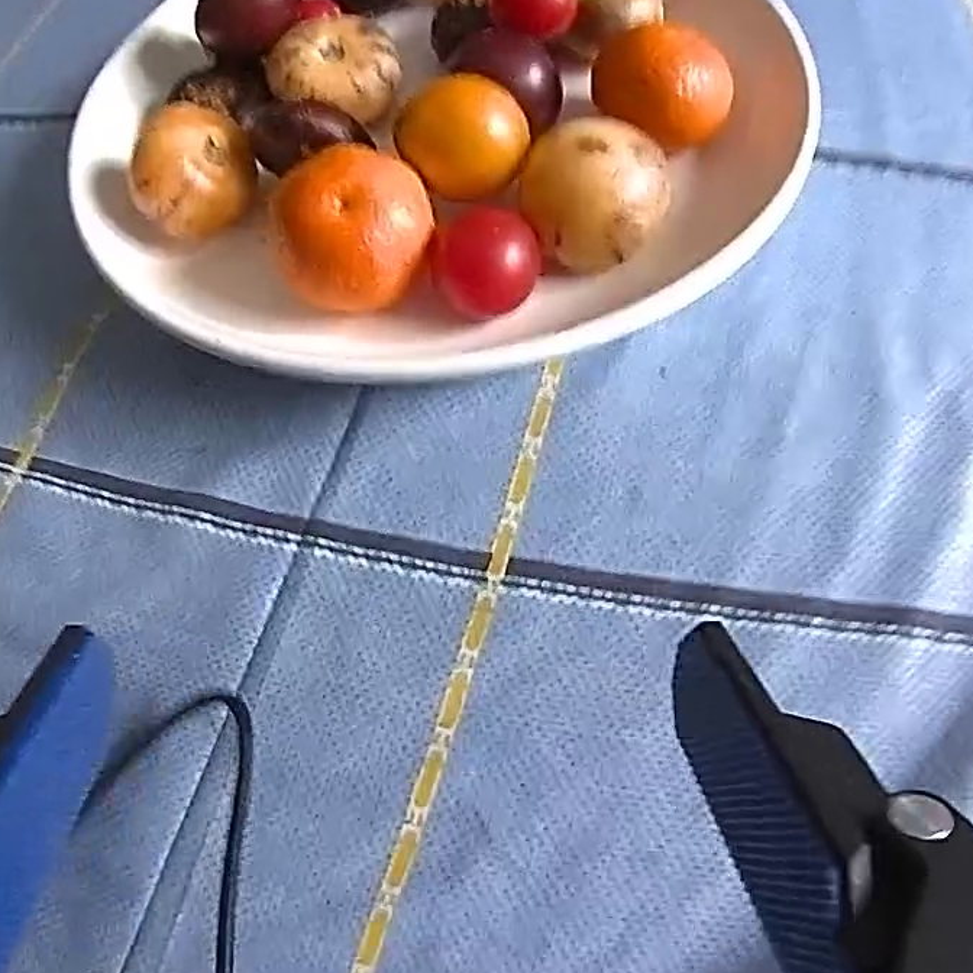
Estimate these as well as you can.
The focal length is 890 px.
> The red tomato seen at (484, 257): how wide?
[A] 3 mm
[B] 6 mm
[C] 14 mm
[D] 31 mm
D
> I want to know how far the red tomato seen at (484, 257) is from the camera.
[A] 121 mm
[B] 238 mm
B
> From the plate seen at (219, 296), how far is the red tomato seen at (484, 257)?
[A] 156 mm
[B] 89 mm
B
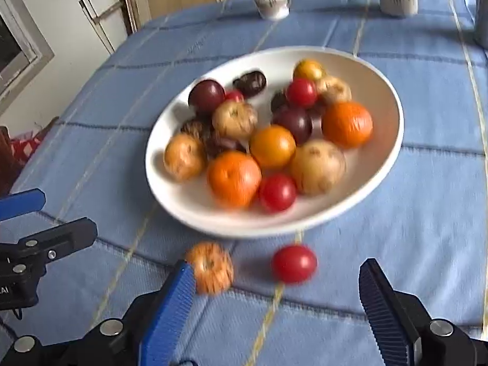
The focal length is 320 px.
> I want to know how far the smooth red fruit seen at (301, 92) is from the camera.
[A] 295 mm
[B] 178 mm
A
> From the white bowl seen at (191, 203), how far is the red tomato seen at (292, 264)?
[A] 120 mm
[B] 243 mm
A
